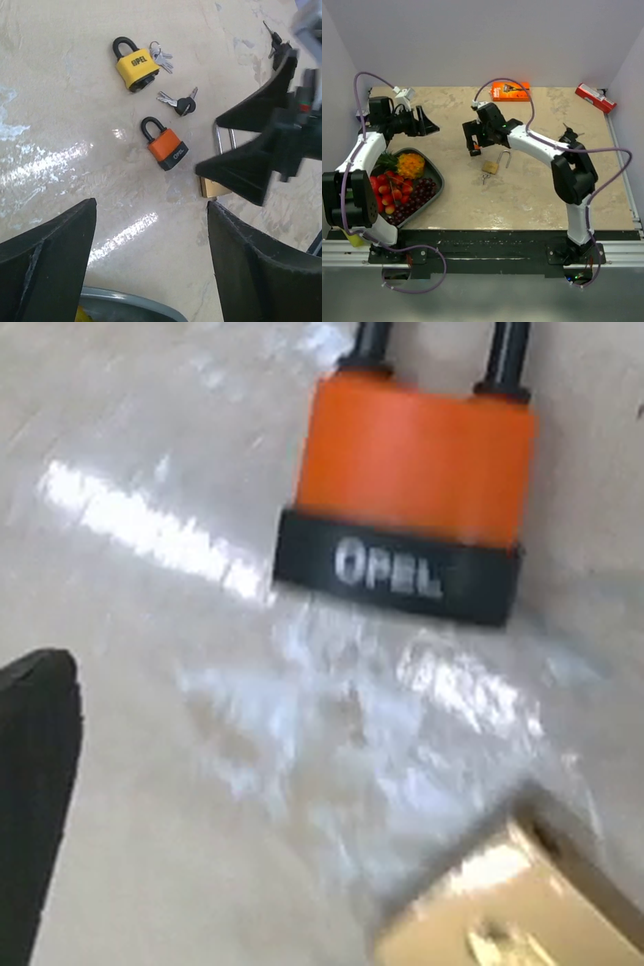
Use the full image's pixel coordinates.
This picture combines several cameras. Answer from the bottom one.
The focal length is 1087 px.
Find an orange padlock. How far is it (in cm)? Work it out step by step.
Location: (413, 476)
Edge pixels: (315, 395), (532, 441)
Apparent size = √((532 − 315)² + (441 − 395)²) = 222 px
Physical size ≈ 4.1 cm
Distance from the camera = focal length × physical size / apparent size = 1087 × 4.1 / 222 = 20.1 cm
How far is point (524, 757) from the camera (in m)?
0.224
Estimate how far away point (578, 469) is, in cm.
21.1
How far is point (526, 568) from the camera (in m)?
0.217
